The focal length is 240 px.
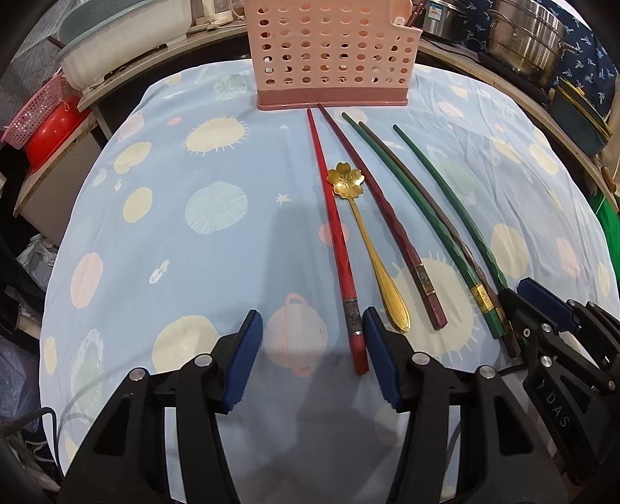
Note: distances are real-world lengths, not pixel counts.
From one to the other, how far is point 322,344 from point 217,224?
0.338 ft

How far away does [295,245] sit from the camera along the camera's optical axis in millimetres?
146

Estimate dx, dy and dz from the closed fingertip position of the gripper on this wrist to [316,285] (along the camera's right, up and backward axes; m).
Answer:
(0.004, 0.016, -0.002)

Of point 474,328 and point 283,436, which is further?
point 474,328

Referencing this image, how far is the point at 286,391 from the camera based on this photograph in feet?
0.343

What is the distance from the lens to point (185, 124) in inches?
8.71

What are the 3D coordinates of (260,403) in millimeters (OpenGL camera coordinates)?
(-25, -76, -101)

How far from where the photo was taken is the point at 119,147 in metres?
0.213

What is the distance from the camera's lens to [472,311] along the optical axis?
0.122 m

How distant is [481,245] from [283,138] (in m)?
0.188

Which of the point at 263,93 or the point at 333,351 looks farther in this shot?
the point at 263,93

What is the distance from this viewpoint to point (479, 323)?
0.118 metres

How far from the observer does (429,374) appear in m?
0.066

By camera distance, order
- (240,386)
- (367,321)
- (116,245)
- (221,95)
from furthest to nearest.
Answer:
(221,95) > (116,245) > (367,321) > (240,386)

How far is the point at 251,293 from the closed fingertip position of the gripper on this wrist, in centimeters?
3.5

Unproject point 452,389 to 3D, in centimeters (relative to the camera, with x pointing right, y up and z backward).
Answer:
(5.0, -4.8, -6.3)

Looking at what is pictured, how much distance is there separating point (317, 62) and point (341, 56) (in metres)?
0.028

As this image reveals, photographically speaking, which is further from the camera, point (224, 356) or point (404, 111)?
point (404, 111)

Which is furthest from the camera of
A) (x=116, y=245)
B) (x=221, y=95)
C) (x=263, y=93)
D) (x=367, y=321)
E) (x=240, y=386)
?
(x=221, y=95)

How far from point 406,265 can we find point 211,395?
124 mm

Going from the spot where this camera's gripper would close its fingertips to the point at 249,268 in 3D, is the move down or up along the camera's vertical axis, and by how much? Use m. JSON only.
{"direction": "up", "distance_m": 0.025}

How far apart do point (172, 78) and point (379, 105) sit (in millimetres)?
368

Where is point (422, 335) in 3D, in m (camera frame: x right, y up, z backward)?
(0.063, -0.046, -0.117)

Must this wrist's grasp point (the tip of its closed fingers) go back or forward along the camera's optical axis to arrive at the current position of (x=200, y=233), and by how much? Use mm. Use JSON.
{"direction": "forward", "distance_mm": 20}

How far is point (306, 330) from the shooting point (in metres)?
0.121

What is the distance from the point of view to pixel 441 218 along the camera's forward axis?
152mm

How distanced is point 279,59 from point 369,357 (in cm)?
26.2
